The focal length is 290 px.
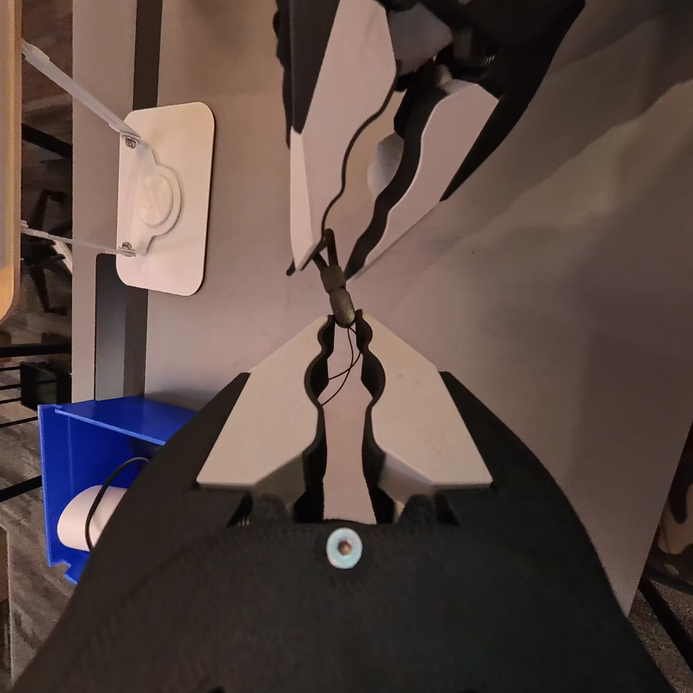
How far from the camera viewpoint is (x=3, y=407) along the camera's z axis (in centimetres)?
206.2

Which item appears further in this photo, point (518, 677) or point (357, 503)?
point (357, 503)

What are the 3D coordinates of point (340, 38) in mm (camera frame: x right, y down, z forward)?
(-2, -97, 92)

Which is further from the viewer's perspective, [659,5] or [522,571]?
[659,5]

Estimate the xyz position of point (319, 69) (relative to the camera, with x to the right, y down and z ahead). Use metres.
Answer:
(-0.009, -0.091, 0.096)

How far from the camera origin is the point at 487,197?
0.795ft

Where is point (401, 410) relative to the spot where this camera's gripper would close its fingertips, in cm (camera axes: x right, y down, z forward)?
(1.5, 3.3, -7.1)

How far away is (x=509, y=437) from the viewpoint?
0.240ft

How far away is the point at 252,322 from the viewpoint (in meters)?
0.344

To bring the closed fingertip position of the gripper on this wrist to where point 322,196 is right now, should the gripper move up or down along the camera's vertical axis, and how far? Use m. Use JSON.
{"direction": "up", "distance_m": 0.048}

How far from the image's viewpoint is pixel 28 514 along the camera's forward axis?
204.3 centimetres

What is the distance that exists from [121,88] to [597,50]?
53.3 cm

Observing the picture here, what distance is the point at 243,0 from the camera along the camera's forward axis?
31.2cm

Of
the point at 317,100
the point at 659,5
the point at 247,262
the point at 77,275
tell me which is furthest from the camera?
the point at 77,275

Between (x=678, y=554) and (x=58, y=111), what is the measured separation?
267.3cm

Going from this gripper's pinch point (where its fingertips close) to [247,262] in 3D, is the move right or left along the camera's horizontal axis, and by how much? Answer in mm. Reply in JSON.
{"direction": "left", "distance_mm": 115}

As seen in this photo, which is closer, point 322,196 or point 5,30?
point 322,196

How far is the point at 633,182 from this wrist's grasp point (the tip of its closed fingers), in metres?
0.235

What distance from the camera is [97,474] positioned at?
1.316 ft

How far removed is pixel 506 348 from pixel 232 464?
24.3cm

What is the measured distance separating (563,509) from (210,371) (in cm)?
38.4

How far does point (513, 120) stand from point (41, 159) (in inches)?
100.81

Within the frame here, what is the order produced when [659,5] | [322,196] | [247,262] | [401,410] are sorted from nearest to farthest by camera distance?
[401,410] < [322,196] < [659,5] < [247,262]

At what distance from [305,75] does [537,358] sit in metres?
0.243

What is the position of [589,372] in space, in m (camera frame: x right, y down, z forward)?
(0.188, 0.020, 0.226)

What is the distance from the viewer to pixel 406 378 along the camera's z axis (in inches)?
3.62

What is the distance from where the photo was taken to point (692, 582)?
247mm
